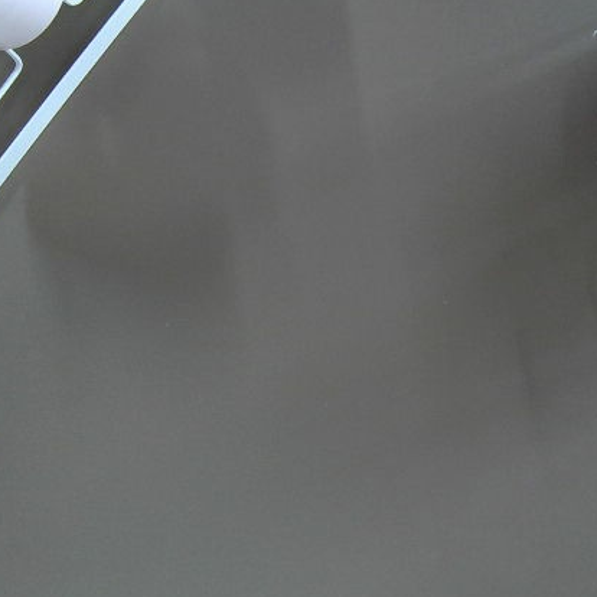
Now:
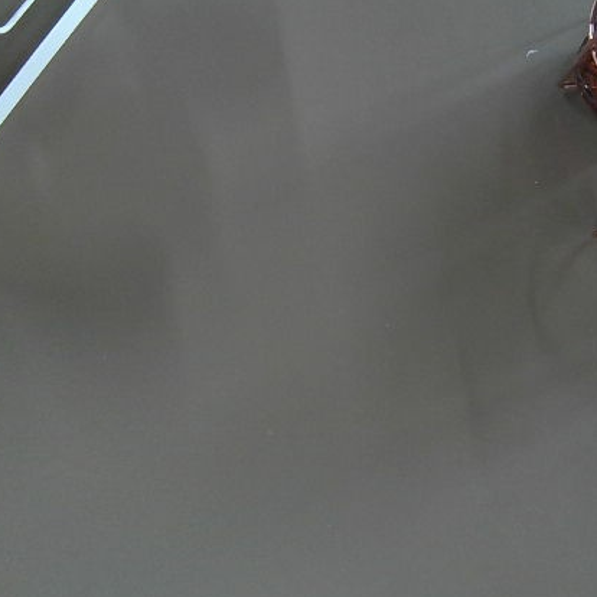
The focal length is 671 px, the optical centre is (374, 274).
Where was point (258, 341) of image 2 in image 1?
[317, 314]
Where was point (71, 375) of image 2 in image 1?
[134, 343]
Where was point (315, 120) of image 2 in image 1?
[377, 97]
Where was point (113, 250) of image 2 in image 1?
[176, 221]
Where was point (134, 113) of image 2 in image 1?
[200, 86]
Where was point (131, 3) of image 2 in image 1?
out of view
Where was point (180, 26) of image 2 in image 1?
[247, 1]
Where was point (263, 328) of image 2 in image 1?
[322, 301]
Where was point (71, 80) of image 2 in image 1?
[139, 53]
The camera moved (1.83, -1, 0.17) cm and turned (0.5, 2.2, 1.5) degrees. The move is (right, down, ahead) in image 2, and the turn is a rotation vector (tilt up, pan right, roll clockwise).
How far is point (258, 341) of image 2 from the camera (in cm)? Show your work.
Same point in image 1: (317, 314)
Lens distortion: small
Corrected for the turn = (317, 314) rotated by (-0.5, -2.2, -1.5) degrees = (292, 322)
Shift in x = 292 − 258 = 34 px
Pixels from centre = 292 − 374 = -82 px
Depth = (focal length × move right − pixels from centre × move ahead) / shift = (671 × 1.83 − (-82) × 0.17) / 34 = (1227.93 − (-13.94)) / 34 = 1241.87 / 34 = 36.5 cm
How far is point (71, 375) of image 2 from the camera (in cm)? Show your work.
Same point in image 1: (134, 343)
Lens distortion: small
Corrected for the turn = (134, 343) rotated by (-0.5, -2.2, -1.5) degrees = (106, 357)
Shift in x = 106 − 71 = 35 px
Pixels from centre = 106 − 374 = -268 px
Depth = (focal length × move right − pixels from centre × move ahead) / shift = (671 × 1.83 − (-268) × 0.17) / 35 = (1227.93 − (-45.56)) / 35 = 1273.49 / 35 = 36.4 cm
